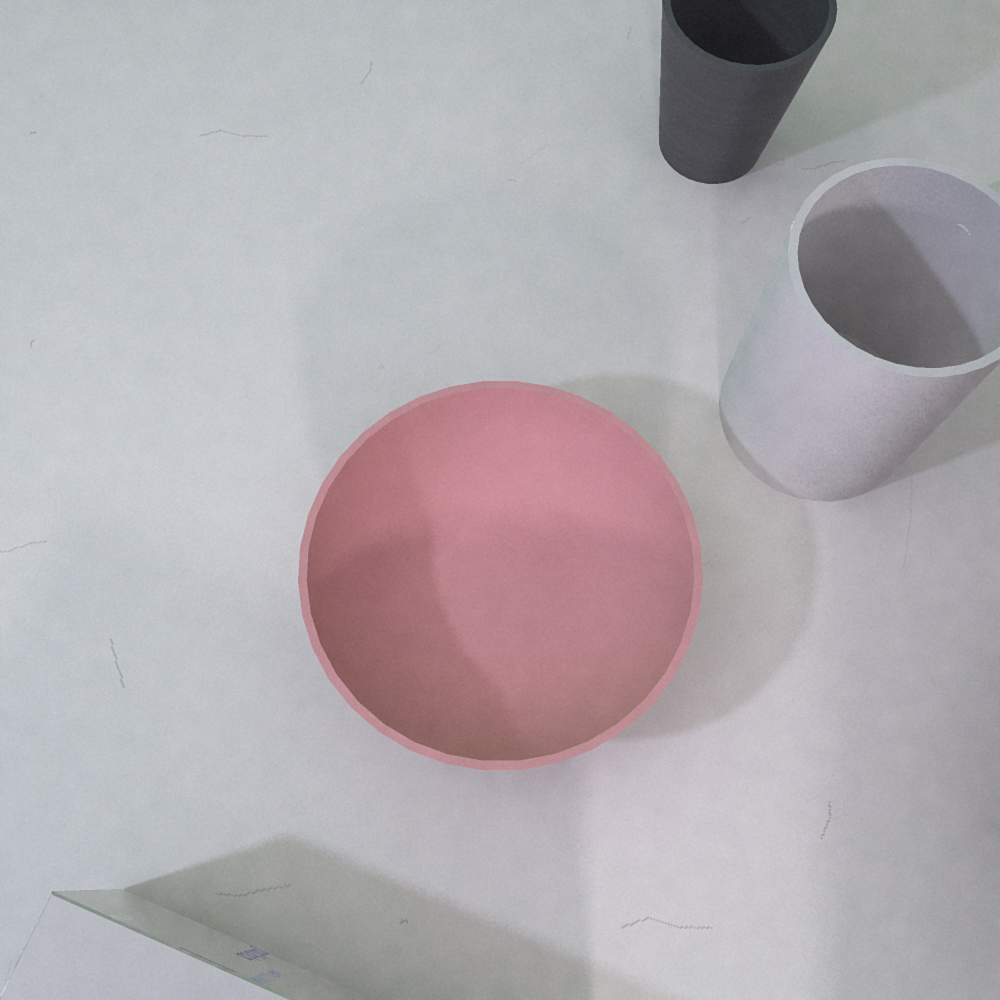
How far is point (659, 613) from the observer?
379 millimetres

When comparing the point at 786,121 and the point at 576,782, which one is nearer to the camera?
the point at 576,782

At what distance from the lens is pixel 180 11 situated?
50.3 cm

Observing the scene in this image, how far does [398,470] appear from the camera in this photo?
0.399m

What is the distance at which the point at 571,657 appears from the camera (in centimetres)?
39.3

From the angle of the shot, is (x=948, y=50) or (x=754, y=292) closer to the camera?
(x=754, y=292)

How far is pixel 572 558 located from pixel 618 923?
0.132 metres

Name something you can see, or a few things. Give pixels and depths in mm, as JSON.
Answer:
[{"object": "cup", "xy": [725, 96], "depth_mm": 407}, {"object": "bowl", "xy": [500, 575], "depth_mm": 405}]

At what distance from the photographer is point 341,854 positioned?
1.228 ft

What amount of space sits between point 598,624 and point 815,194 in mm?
169

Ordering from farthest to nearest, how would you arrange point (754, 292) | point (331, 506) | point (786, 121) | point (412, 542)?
point (786, 121) > point (754, 292) > point (412, 542) > point (331, 506)

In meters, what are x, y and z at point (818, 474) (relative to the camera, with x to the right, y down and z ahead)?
(0.119, -0.010, 0.394)

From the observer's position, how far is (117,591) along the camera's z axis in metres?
0.407

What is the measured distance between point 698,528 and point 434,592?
10.7cm

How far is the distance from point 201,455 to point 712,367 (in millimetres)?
213

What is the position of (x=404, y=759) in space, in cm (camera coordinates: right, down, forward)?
(-3.5, 9.5, 38.5)

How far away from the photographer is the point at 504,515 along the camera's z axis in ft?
1.353

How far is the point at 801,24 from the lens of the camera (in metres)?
0.423
